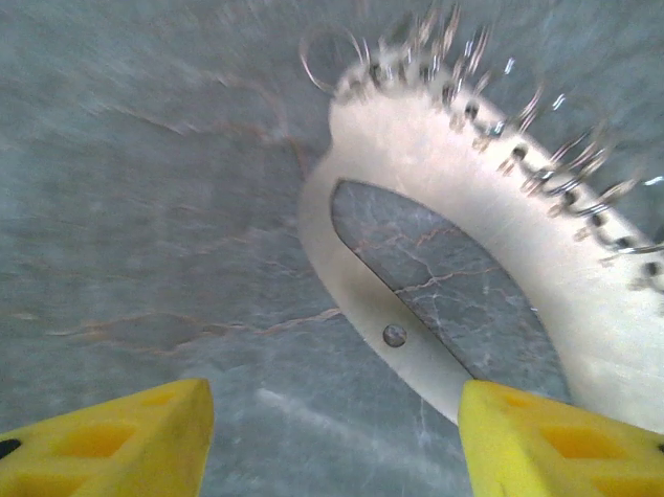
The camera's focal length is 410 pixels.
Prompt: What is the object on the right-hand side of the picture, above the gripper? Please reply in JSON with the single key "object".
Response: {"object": "flat silver metal piece with small wire rings along its edge"}

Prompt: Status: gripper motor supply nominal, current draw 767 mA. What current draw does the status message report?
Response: The reported current draw is 767 mA.

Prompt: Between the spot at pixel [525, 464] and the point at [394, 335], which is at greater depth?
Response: The point at [394, 335].

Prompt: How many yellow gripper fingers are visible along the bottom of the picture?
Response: Two fingers

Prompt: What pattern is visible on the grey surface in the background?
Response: Marble-like veining

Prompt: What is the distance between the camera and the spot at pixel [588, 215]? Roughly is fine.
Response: 0.12 m.

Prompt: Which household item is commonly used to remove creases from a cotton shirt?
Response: A clothes iron

